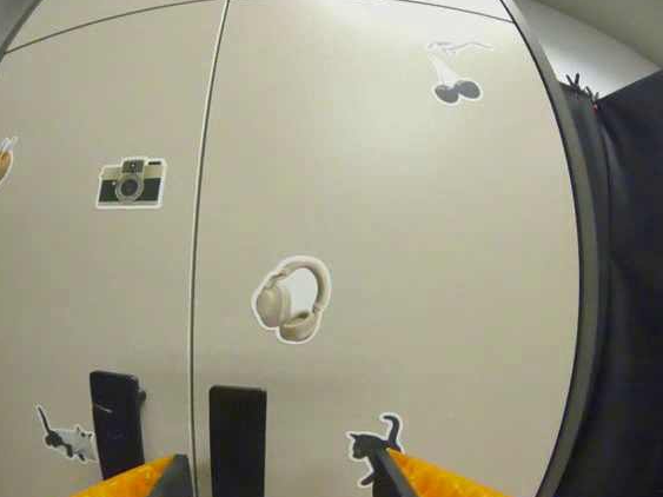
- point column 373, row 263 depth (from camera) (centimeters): 20.1
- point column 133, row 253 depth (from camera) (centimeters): 19.4
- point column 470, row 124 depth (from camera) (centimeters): 21.6
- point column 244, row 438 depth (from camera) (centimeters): 15.9
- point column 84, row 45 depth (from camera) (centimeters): 21.5
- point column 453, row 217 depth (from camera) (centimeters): 20.7
